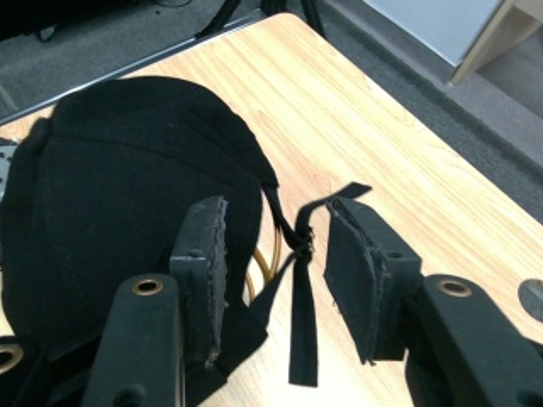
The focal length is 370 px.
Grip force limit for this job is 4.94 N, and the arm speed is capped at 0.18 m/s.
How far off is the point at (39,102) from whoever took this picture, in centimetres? About 125.7 centimetres.
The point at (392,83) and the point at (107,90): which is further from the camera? The point at (392,83) is farther.
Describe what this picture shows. A gripper with two dark padded fingers is held open above a light wood-grain surface, with a black fabric item with straps lying on it.
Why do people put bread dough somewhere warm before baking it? Warmth helps the yeast work faster, so the dough rises.
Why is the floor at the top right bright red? The floor there isn't red; it is grey.
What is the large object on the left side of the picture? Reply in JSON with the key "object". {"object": "black fabric cap"}
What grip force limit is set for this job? The grip force limit is 4.94 N.
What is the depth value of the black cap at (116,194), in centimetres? It's roughly 13.9 centimetres from the lens.
